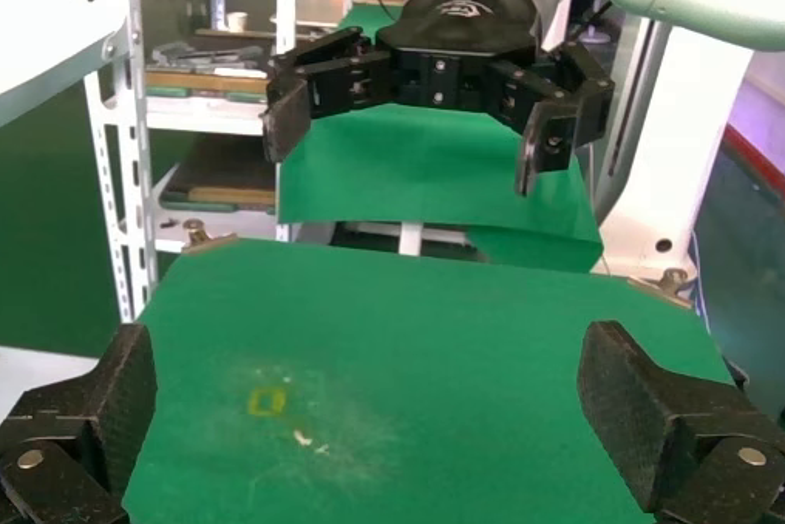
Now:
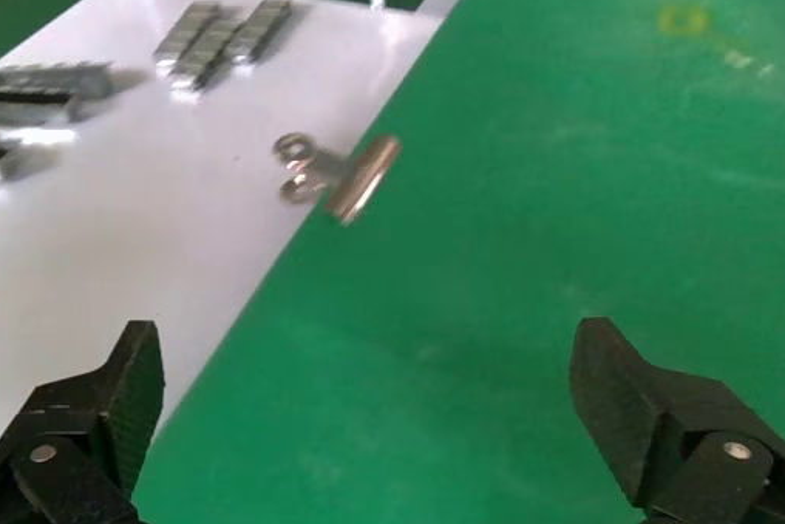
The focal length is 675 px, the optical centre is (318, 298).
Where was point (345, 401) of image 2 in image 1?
out of view
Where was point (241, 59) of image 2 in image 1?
out of view
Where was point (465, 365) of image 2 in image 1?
out of view
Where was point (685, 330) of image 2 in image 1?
out of view
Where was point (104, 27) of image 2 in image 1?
out of view
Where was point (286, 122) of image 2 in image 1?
out of view
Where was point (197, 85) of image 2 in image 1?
out of view
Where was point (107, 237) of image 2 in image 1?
out of view
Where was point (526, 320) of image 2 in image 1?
out of view
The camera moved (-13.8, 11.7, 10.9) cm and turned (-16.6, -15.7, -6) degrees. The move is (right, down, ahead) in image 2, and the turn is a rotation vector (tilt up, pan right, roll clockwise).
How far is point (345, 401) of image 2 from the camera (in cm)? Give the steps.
In image 1: out of view, so can't triangulate
Estimated depth: about 29.9 cm
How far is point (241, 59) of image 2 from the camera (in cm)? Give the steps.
In image 1: out of view, so can't triangulate
Estimated depth: about 64.6 cm
